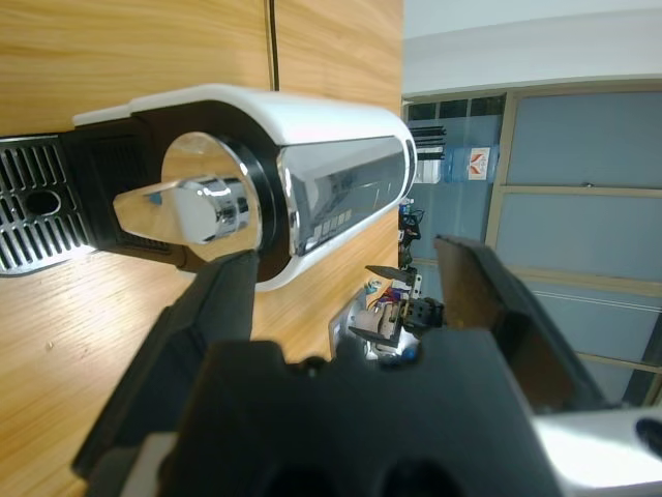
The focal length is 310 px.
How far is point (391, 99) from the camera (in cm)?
82.8
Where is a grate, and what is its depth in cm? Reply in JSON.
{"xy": [42, 227], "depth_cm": 20.1}
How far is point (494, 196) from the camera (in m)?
2.39
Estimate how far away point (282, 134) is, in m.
0.13
